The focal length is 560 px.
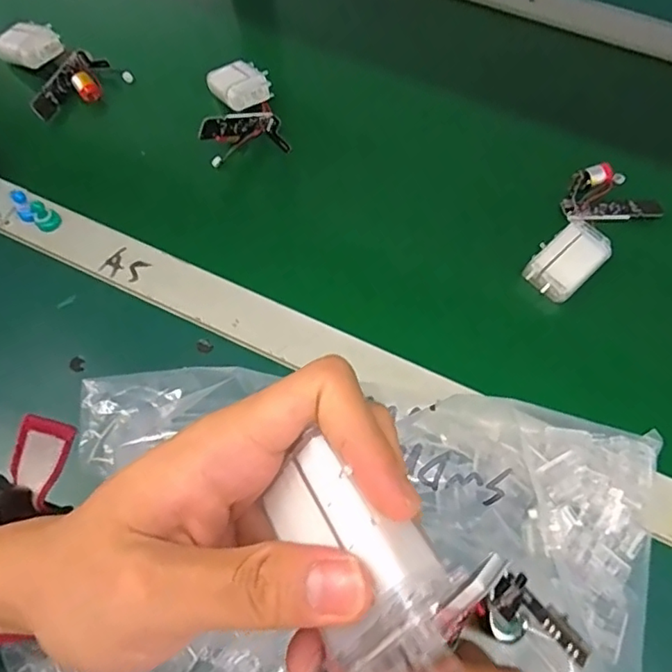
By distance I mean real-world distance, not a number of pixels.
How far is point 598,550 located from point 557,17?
1.718 feet

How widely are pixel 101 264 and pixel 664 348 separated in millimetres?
647

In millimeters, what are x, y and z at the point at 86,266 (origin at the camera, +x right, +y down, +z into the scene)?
(-193, -54, 432)

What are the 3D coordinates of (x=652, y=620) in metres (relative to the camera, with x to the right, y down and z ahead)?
(0.191, 0.172, 0.337)

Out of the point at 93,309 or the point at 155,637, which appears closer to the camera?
the point at 155,637

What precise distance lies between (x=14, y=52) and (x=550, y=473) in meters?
0.57

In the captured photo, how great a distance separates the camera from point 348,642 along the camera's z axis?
14.0 centimetres

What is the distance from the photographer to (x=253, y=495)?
0.16m

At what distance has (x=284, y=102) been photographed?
2.295 feet

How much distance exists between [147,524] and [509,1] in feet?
2.08

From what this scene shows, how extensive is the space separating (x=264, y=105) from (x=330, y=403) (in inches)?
15.88

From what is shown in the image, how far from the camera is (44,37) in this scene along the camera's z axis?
499mm

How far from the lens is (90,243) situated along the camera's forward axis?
441 millimetres

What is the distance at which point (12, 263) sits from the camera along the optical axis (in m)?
0.44

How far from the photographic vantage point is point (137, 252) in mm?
435

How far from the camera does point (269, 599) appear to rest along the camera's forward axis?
5.40 inches

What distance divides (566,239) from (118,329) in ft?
1.12

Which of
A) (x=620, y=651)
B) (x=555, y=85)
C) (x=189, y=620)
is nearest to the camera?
(x=189, y=620)

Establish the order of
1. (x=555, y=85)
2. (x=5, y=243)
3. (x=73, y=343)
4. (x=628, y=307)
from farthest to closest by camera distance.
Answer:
(x=628, y=307)
(x=555, y=85)
(x=5, y=243)
(x=73, y=343)

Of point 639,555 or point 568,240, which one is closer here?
point 639,555

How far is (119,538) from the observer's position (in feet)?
0.47

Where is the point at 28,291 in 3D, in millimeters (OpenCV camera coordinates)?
(-232, -33, 421)
